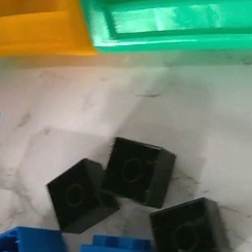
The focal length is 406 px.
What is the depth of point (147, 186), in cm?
21.4
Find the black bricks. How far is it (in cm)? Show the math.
Location: (189, 237)
Endpoints: (155, 244), (224, 228)
Size in the image = √((224 − 155)² + (244 − 228)²) = 71 px
True size ≈ 3.5 cm
Depth = focal length × true size / size in the image = 406 × 3.5 / 71 = 20.0 cm
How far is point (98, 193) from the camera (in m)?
0.226
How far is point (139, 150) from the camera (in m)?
0.222
